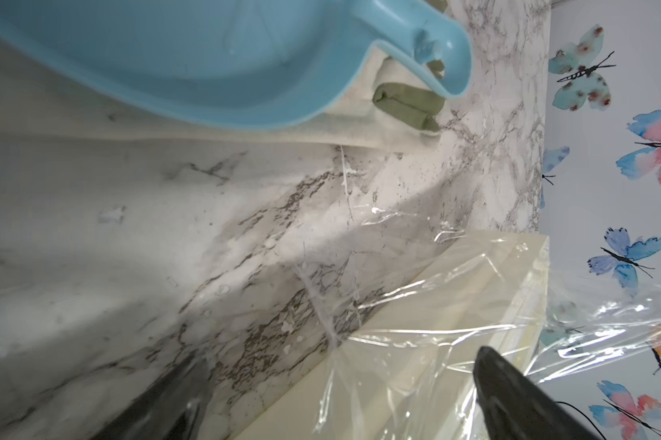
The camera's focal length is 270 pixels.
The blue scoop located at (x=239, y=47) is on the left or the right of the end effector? That's left.
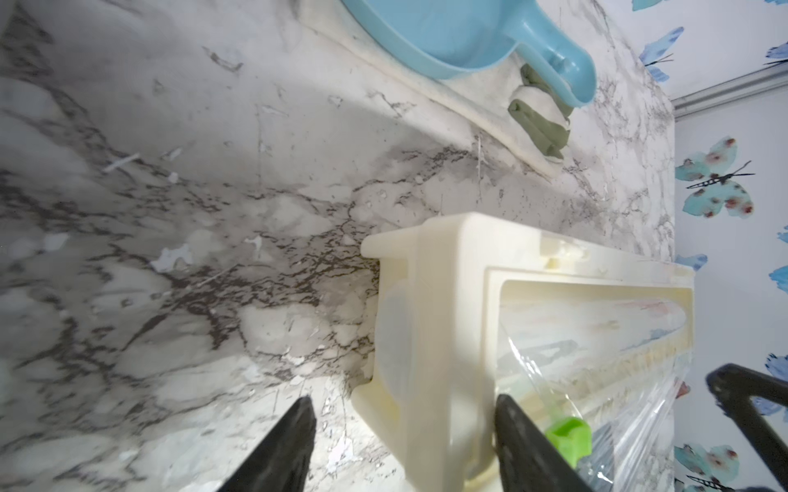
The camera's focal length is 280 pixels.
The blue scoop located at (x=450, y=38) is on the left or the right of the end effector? That's right.
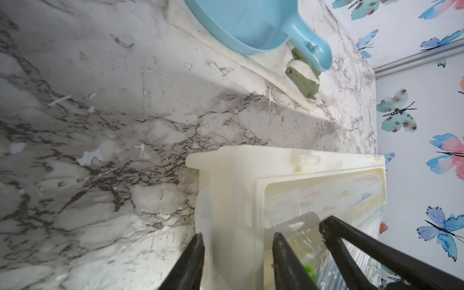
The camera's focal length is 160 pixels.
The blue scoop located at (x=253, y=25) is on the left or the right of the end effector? That's right.
